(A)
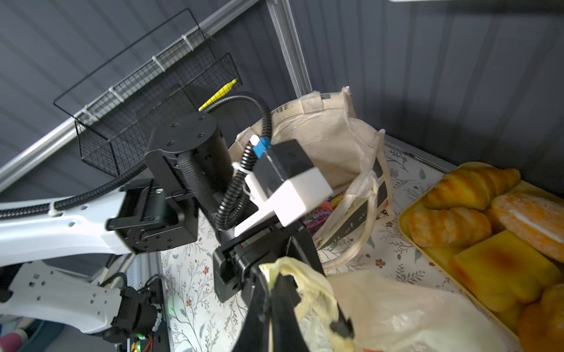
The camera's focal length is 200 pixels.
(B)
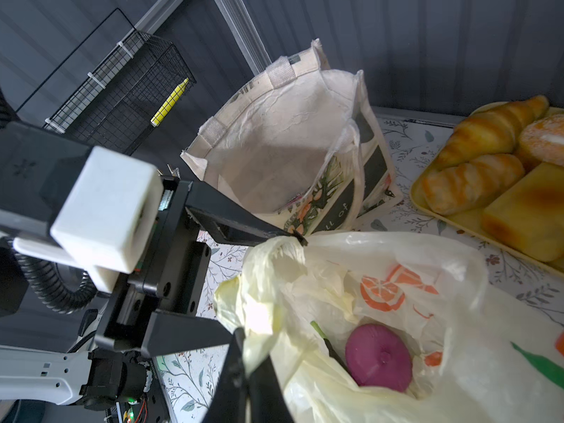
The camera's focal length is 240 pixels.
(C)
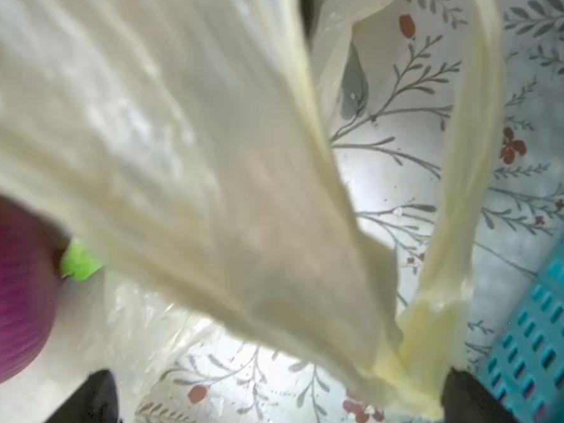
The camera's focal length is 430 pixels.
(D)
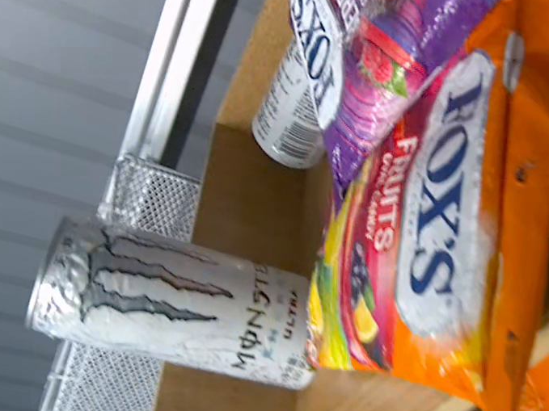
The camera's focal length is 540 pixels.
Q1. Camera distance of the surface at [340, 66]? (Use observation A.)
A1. 56.1 centimetres

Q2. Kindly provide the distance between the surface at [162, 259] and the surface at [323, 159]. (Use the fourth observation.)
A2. 14.5 centimetres

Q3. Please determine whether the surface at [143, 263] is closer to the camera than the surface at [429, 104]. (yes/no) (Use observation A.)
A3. no

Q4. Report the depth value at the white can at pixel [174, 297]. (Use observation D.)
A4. 27.3 centimetres

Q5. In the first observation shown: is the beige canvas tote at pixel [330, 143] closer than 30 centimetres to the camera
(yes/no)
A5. no

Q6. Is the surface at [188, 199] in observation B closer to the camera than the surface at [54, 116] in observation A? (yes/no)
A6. yes

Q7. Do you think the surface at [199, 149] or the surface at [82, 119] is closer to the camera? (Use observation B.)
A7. the surface at [199, 149]

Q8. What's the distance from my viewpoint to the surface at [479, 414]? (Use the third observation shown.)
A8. 8.4 centimetres

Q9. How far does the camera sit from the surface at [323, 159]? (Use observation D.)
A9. 38.0 centimetres

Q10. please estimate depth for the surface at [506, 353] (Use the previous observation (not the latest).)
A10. 17.4 centimetres

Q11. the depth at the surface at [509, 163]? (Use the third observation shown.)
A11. 18.0 centimetres

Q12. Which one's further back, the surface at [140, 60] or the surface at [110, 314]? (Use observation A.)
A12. the surface at [140, 60]

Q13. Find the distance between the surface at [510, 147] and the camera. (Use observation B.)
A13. 38.3 centimetres

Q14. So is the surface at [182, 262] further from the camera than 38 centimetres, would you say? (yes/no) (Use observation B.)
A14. no

